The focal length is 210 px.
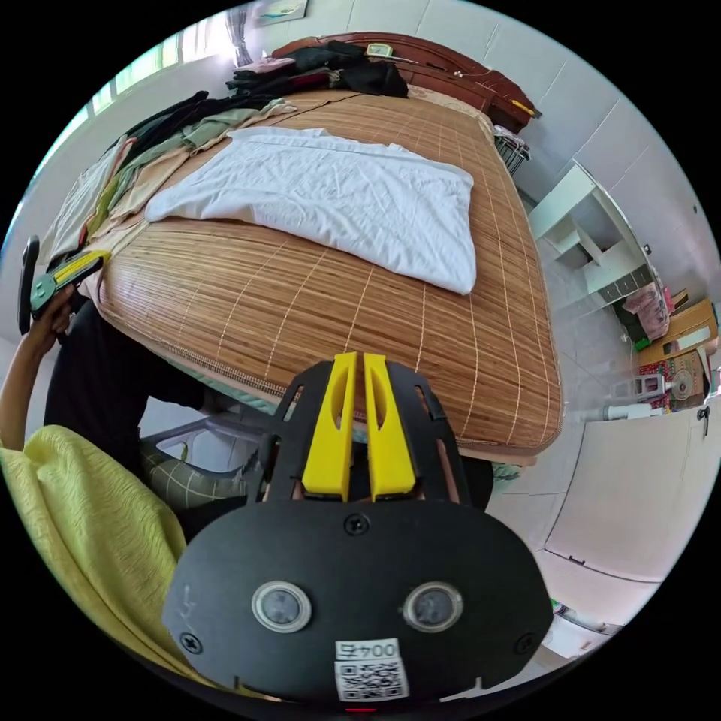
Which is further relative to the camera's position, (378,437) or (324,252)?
(324,252)

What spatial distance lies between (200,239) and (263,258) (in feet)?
0.398

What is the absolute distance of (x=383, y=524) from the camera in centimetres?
4.5

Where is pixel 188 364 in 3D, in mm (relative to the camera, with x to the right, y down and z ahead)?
(-188, -2, 178)

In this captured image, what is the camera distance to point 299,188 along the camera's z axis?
26.0 centimetres

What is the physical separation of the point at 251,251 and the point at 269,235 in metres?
0.038

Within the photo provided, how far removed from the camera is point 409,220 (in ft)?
0.858

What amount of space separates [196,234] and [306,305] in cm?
22.7

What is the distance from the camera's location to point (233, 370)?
17.7cm

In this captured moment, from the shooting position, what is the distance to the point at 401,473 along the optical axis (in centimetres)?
6.2

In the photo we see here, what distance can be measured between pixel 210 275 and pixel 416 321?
0.240 m

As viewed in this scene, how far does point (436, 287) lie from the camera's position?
24.6cm

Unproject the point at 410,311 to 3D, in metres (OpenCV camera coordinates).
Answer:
(0.051, -0.059, 0.217)

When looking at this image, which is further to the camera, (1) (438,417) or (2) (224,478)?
(2) (224,478)

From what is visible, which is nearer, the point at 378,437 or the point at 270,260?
the point at 378,437

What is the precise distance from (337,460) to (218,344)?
0.180m

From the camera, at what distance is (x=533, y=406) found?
20.9 cm

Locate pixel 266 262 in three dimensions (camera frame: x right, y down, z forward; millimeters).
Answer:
(-110, -119, 209)

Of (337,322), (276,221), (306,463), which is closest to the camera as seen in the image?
(306,463)

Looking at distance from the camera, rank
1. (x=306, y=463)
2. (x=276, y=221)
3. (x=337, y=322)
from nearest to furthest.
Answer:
1. (x=306, y=463)
2. (x=337, y=322)
3. (x=276, y=221)

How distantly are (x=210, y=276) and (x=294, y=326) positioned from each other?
12.8 cm

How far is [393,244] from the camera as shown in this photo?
9.37 inches

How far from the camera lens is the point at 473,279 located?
0.770 ft
